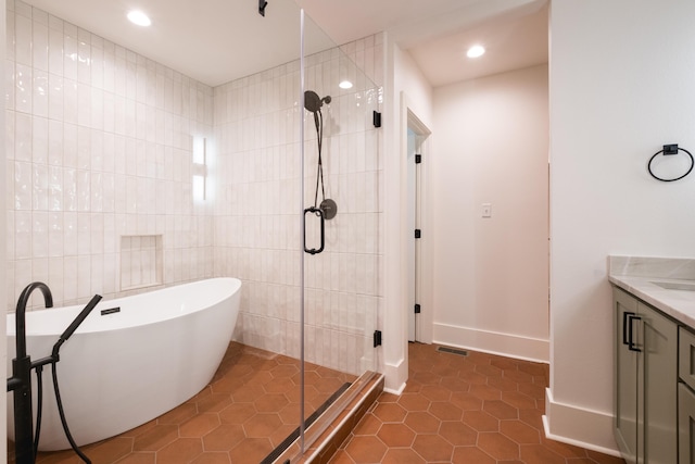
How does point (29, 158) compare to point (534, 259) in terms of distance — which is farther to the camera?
point (534, 259)

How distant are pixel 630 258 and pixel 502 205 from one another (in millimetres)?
1244

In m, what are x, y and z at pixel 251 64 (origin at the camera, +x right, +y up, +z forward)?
(-0.67, 1.16, 2.04)

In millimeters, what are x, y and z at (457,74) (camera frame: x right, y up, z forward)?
(992, 1418, 2648)

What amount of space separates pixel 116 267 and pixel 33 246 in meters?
0.43

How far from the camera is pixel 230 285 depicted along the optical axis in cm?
210

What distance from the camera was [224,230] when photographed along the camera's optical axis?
2064 mm

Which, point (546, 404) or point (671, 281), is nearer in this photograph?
point (671, 281)

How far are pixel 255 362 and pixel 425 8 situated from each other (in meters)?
2.57

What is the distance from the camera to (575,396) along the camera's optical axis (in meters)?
1.60

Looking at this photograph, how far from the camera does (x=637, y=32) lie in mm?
1473

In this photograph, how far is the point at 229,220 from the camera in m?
2.05

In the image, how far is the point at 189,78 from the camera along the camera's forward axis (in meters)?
1.96

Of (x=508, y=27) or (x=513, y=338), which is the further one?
(x=513, y=338)

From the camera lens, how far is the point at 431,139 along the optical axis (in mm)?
2895

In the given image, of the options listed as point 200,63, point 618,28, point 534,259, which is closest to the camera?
point 618,28

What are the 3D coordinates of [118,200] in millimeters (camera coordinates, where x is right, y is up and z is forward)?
(-1329, 183, 1710)

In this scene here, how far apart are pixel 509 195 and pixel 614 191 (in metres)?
1.13

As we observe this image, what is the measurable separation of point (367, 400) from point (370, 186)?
1410 millimetres

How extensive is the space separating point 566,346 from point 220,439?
6.16 feet

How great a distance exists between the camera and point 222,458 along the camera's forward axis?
1363 mm

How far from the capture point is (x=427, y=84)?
275 centimetres

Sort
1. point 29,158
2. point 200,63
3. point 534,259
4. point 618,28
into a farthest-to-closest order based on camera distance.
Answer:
point 534,259, point 200,63, point 618,28, point 29,158
